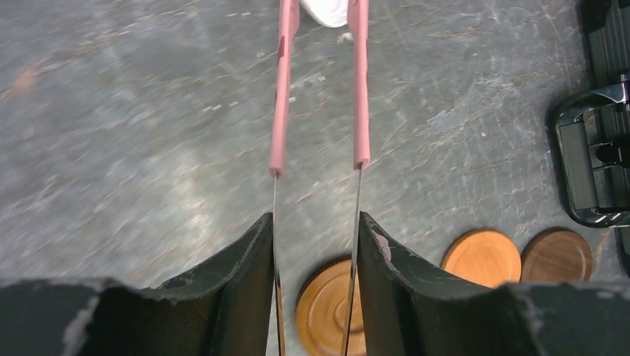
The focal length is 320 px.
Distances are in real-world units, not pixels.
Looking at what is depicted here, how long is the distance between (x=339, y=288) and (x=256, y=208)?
102mm

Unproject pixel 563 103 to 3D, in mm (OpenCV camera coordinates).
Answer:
(232, -72, 303)

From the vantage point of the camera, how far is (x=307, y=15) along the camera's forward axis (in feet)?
0.861

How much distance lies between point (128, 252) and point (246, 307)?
226 millimetres

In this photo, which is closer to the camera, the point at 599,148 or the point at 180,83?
the point at 180,83

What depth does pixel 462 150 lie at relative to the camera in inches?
12.01

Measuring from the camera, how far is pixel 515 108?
311mm

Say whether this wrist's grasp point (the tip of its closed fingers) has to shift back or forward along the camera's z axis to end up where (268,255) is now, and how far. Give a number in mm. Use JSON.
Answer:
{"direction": "back", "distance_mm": 35}

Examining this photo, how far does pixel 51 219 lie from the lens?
0.802ft

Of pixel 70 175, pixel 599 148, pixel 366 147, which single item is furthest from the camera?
pixel 599 148

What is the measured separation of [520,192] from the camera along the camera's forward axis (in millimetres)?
324

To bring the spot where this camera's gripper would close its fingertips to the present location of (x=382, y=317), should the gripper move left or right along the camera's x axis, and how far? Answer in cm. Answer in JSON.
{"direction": "right", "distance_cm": 1.8}

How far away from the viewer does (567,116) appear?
0.986 ft

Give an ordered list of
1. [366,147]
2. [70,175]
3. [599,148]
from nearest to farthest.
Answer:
[366,147] < [70,175] < [599,148]

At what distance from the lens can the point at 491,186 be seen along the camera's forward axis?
0.316m

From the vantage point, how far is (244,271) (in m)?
0.082

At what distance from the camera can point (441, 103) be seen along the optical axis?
11.61 inches

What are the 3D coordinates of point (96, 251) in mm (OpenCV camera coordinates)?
(-178, 57, 253)

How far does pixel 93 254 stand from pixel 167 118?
12.3 cm

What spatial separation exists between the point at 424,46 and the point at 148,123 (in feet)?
0.792

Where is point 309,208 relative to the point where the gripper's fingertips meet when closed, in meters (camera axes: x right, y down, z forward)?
(-0.007, 0.007, 0.134)

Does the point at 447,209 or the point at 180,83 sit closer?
the point at 180,83

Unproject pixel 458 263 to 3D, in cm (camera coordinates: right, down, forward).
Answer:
(13.5, 8.3, 31.3)

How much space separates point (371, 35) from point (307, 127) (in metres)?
0.096

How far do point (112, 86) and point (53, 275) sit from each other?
15.5 cm

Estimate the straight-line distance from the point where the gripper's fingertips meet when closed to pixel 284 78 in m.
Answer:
0.064
